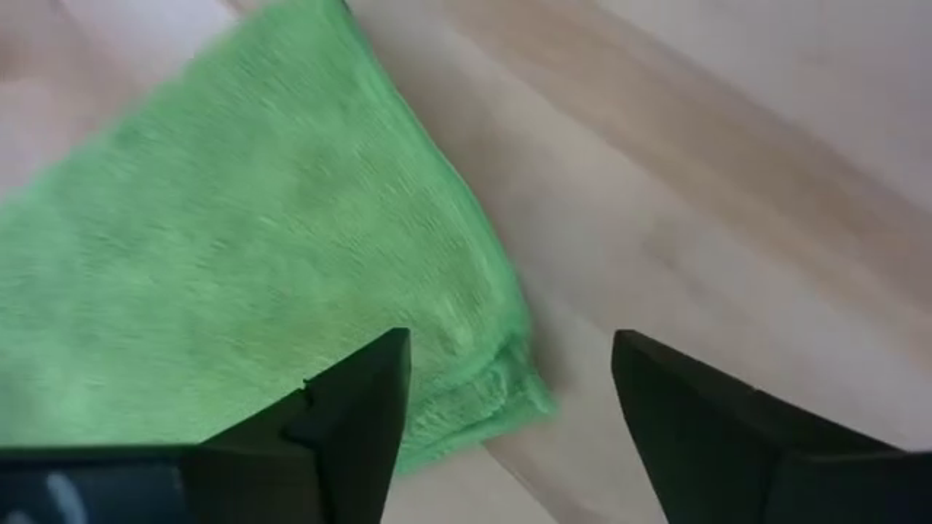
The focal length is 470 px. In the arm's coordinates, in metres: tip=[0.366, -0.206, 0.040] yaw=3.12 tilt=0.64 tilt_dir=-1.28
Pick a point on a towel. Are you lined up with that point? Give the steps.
Towel: at (254, 230)
Going straight down, the gripper lands at: (525, 355)
Gap right in the image ~ -0.085 m
Gap up in the image ~ 0.041 m
Image right, in the arm's axes = (cos(yaw), sin(yaw)) = (cos(3.12), sin(3.12)) = (-1.000, 0.022)
Image up, in the arm's axes = (-sin(yaw), cos(yaw)) = (-0.022, -1.000)
Move = gap right * image right + gap up * image up = -0.085 * (-1.000, 0.022) + 0.041 * (-0.022, -1.000) = (0.084, -0.043) m
Target = tip + move = (0.366, -0.206) + (0.084, -0.043) = (0.450, -0.249) m
Distance to move = sqrt(0.084**2 + (-0.043)**2) = 0.094 m
Lined up (within 0.02 m)? 0.094 >= 0.02, so no
